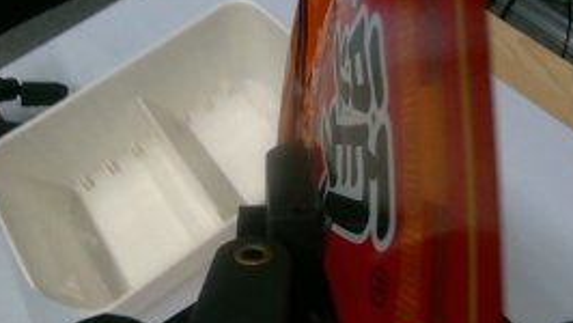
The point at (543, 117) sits 39.7 cm from the camera.
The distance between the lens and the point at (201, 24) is 36.4 cm.
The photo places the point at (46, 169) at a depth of 36.1 cm.
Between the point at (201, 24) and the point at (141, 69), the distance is 5.9 cm.
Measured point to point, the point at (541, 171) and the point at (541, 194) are 2.1 cm apart.
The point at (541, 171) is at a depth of 37.3 cm.
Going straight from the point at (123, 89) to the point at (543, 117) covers 34.1 cm.
